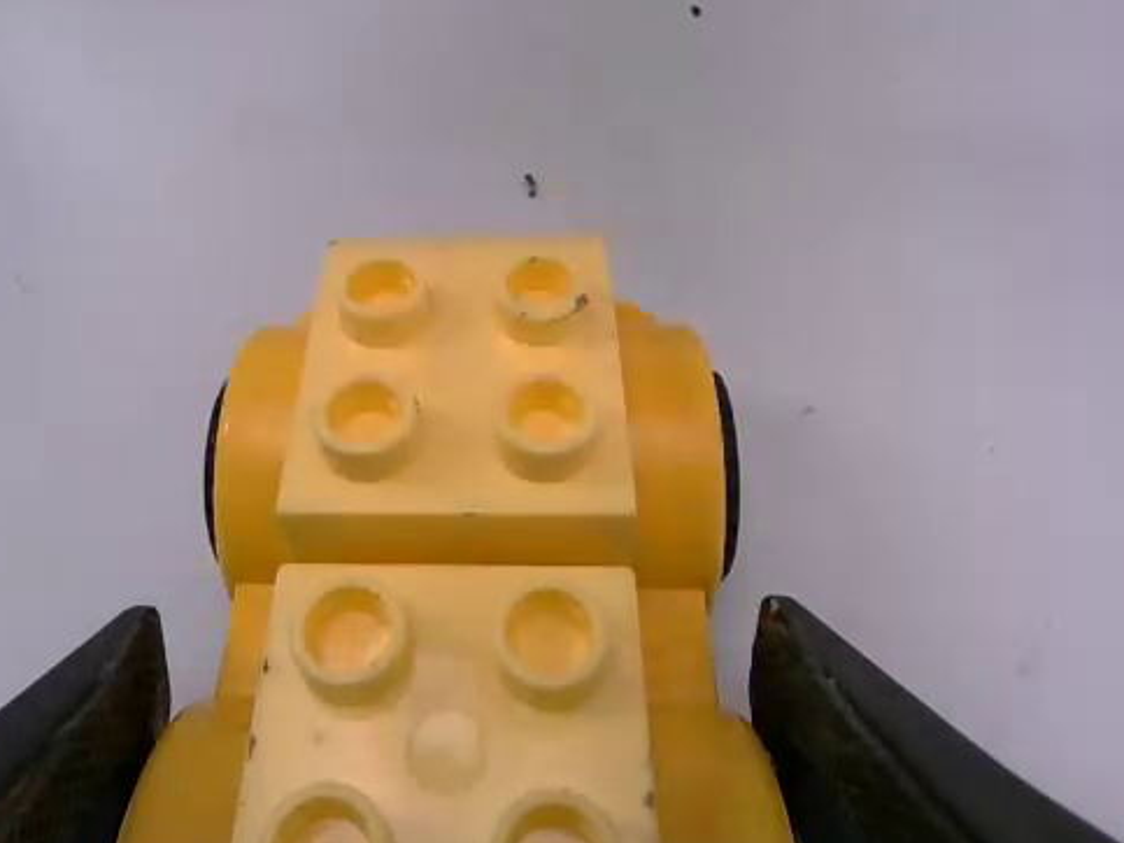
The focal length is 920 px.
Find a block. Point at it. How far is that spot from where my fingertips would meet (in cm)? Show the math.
Where the fingertips would meet: pixel (463, 657), depth ≈ 9.5 cm
Block: pixel (450, 713), depth ≈ 7.2 cm
Forward = object depth − fingertip depth = 7.2 − 9.5 = -2.3 cm
Right of the fingertips ≈ -0.1 cm
Down from the fingertips ≈ -0.4 cm
Total distance = √(forward² + right² + down²) = √((-2.3)² + (-0.1)² + (-0.4)²) = 2.3 cm
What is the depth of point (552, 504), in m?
0.079
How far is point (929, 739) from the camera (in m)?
0.064
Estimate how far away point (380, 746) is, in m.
0.071
